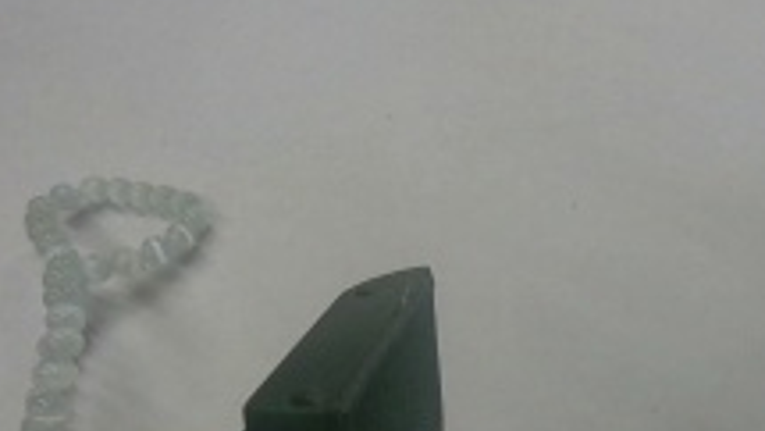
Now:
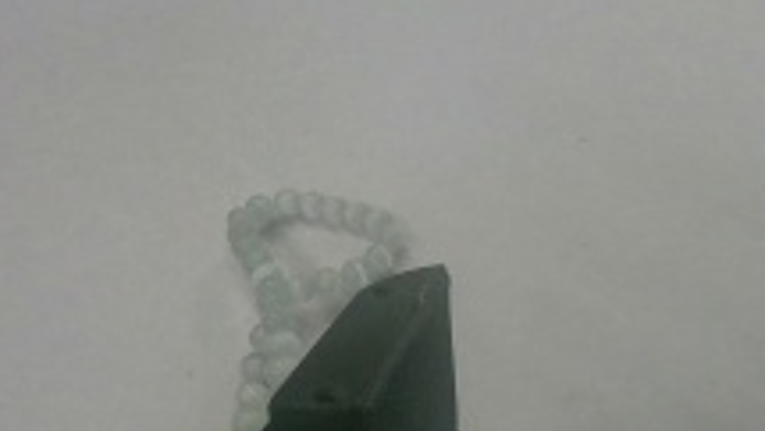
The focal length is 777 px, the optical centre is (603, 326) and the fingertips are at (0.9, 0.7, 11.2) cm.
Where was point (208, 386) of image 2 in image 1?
[8, 370]
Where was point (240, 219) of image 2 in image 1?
[40, 206]
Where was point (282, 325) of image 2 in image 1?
[65, 300]
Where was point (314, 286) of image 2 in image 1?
[111, 265]
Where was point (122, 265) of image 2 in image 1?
out of view
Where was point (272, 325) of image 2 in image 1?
[53, 300]
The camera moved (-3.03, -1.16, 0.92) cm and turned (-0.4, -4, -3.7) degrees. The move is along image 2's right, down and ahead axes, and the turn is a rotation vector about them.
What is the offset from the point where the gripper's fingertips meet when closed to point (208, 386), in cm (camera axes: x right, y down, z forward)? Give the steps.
Same point in image 1: (8, 370)
Lens distortion: small
Corrected for the turn = (8, 370) rotated by (0.4, 4, 3.7) degrees = (89, 328)
Parallax in x = 89 - 208 = -119 px
Pixels from centre = 89 - 603 = -514 px
Depth = (focal length × move right - pixels from centre × move ahead) / parallax = (777 × (-3.03) - (-514) × 0.92) / (-119) = (-2354.31 - (-472.88)) / (-119) = -1881.43 / (-119) = 15.8 cm
Right of the camera = (x - centre x) × depth / focal length = (208 - 603) × 15.8 / 777 = -8.0 cm
Down from the camera = (y - centre y) × depth / focal length = (386 - 326) × 15.8 / 777 = 1.2 cm
Offset = (right, down, depth) - fingertips = (-8.0, 1.2, 15.8) - (0.9, 0.7, 11.2) = (-8.9, 0.5, 4.6) cm
Is that point where the fingertips would close? no
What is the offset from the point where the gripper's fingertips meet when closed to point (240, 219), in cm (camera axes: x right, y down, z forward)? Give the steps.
Same point in image 1: (40, 206)
Lens distortion: small
Corrected for the turn = (40, 206) rotated by (0.4, 4, 3.7) degrees = (127, 173)
Parallax in x = 127 - 240 = -113 px
Pixels from centre = 127 - 603 = -476 px
Depth = (focal length × move right - pixels from centre × move ahead) / parallax = (777 × (-3.03) - (-476) × 0.92) / (-113) = (-2354.31 - (-437.92)) / (-113) = -1916.39 / (-113) = 17.0 cm
Right of the camera = (x - centre x) × depth / focal length = (240 - 603) × 17.0 / 777 = -7.9 cm
Down from the camera = (y - centre y) × depth / focal length = (219 - 326) × 17.0 / 777 = -2.3 cm
Offset = (right, down, depth) - fingertips = (-7.9, -2.3, 17.0) - (0.9, 0.7, 11.2) = (-8.8, -3.0, 5.8) cm
Is that point where the fingertips would close? no
